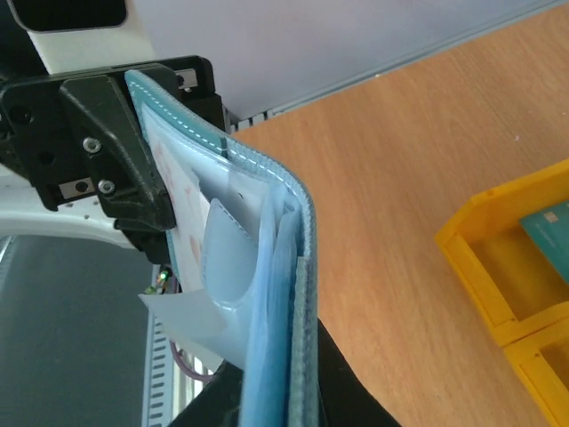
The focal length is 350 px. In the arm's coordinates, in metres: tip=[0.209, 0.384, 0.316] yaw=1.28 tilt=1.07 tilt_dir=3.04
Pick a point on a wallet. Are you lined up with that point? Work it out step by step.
Wallet: pixel (242, 242)
Where the gripper would land, going straight down: (386, 411)
Gap right in the picture ≈ -0.001 m
Gap up in the picture ≈ 0.014 m
Picture right, in the arm's axes = (cos(yaw), sin(yaw)) = (cos(1.28), sin(1.28)) = (0.287, 0.958)
Picture up, in the arm's axes = (-sin(yaw), cos(yaw)) = (-0.958, 0.287)
Move = gap right * picture right + gap up * picture up = -0.001 * (0.287, 0.958) + 0.014 * (-0.958, 0.287) = (-0.014, 0.003) m
Target = tip + move = (0.209, 0.384) + (-0.014, 0.003) = (0.195, 0.387) m
Distance to move = sqrt((-0.014)^2 + 0.003^2) = 0.014 m
Lined up (within 0.02 m)? 0.014 < 0.02, so yes
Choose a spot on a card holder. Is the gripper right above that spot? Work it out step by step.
Card holder: pixel (250, 168)
Where the gripper would land, going straight down: (386, 411)
Gap right in the picture ≈ 0.004 m
Gap up in the picture ≈ 0.027 m
Picture right, in the arm's axes = (cos(yaw), sin(yaw)) = (cos(1.28), sin(1.28)) = (0.287, 0.958)
Picture up, in the arm's axes = (-sin(yaw), cos(yaw)) = (-0.958, 0.287)
Move = gap right * picture right + gap up * picture up = 0.004 * (0.287, 0.958) + 0.027 * (-0.958, 0.287) = (-0.025, 0.012) m
Target = tip + move = (0.209, 0.384) + (-0.025, 0.012) = (0.184, 0.396) m
Distance to move = sqrt((-0.025)^2 + 0.012^2) = 0.028 m
Lined up (within 0.02 m)? 0.028 >= 0.02, so no
